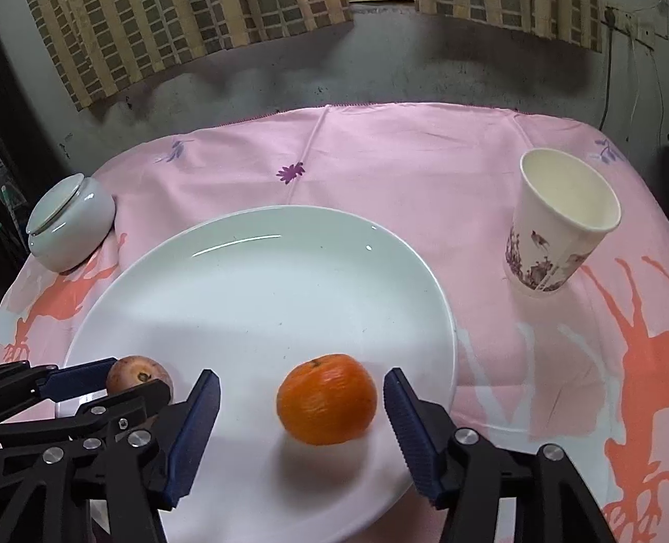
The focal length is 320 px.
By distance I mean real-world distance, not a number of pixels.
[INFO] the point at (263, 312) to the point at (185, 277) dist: 81 millimetres
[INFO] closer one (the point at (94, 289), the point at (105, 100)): the point at (94, 289)
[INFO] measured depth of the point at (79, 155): 948 millimetres
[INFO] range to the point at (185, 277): 242 millimetres
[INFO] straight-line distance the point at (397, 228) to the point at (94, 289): 310 millimetres
